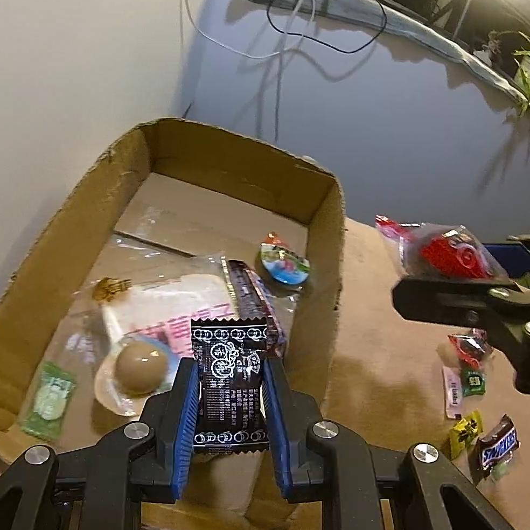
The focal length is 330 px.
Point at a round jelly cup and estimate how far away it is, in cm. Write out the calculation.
Location: (285, 269)
Opposite edges: (260, 246), (304, 282)
Size in the image = √((304 − 260)² + (282 − 246)²) = 57 px
Actual size ≈ 4.2 cm
Depth = focal length × actual size ÷ size in the image = 330 × 4.2 ÷ 57 = 24.3 cm
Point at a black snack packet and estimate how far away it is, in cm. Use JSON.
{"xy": [231, 384], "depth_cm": 11.5}
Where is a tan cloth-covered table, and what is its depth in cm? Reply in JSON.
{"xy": [388, 355], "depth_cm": 24.5}
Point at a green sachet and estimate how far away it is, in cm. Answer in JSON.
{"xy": [48, 397], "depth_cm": 17.1}
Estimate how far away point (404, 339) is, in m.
0.256
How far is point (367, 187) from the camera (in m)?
0.721
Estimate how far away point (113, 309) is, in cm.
18.2
